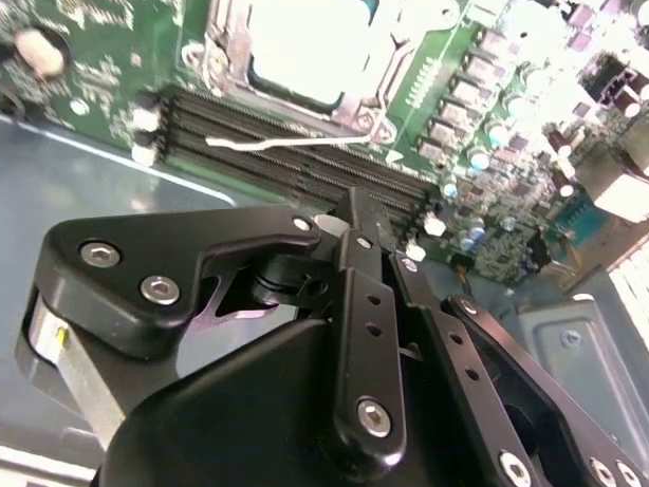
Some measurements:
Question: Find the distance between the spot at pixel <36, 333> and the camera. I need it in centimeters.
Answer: 7.7 cm.

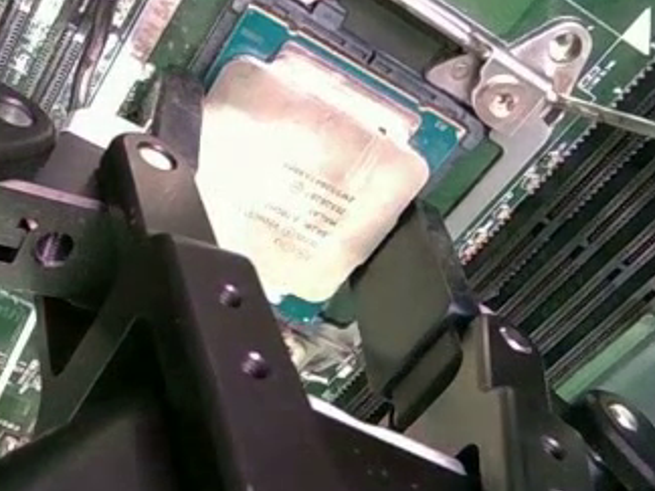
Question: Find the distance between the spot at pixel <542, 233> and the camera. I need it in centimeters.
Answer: 16.6 cm.

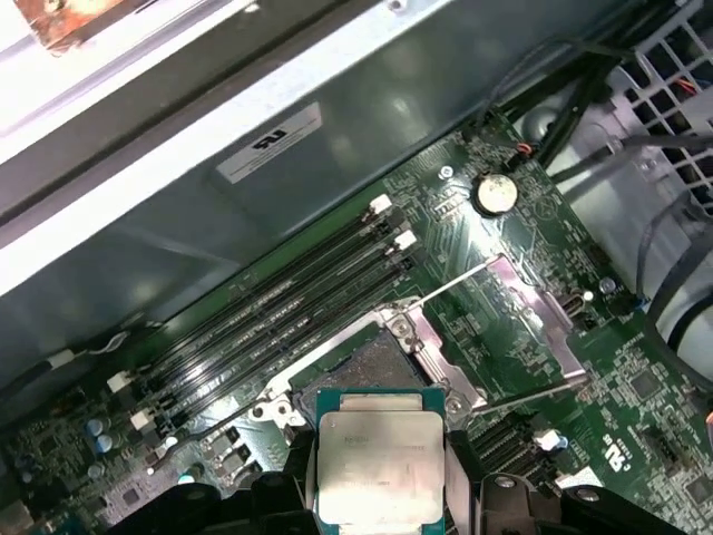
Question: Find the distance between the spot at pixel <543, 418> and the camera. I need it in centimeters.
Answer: 20.4 cm.

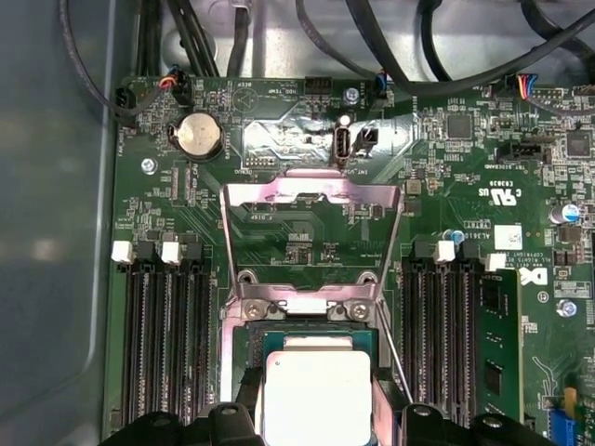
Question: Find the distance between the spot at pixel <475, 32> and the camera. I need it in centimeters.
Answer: 19.4 cm.

